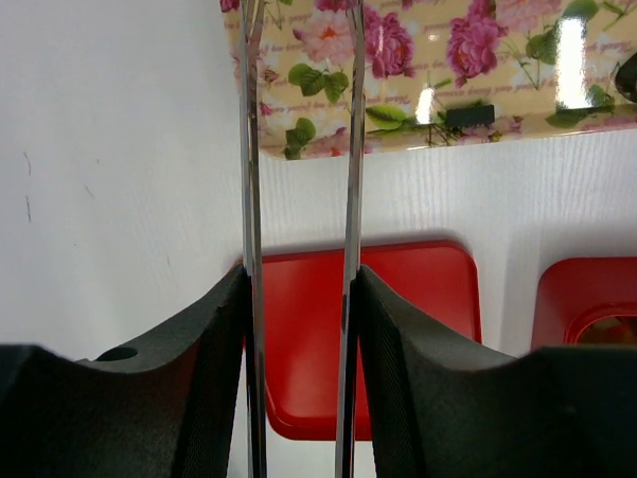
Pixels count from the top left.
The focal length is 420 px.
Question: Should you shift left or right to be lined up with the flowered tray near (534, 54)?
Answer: right

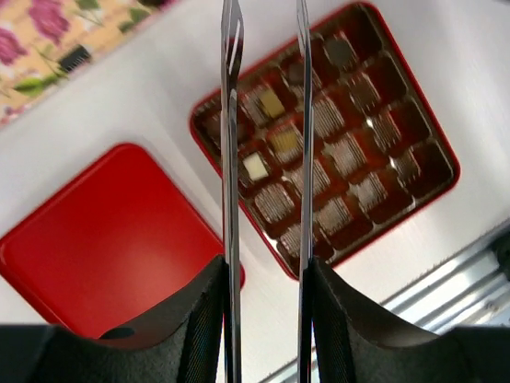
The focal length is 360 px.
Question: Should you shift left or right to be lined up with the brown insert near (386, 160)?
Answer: right

